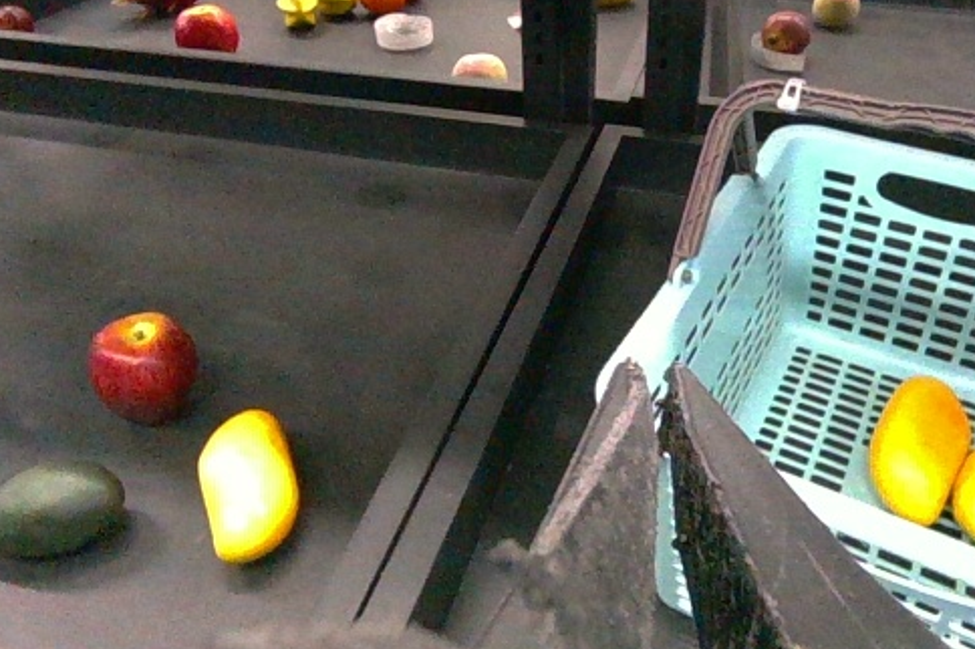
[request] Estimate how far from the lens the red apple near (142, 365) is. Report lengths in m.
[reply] 0.596
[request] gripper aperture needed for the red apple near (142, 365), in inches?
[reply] 3.1
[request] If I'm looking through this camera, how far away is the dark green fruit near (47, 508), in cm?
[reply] 51.5
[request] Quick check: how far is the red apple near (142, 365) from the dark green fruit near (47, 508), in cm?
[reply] 11.4
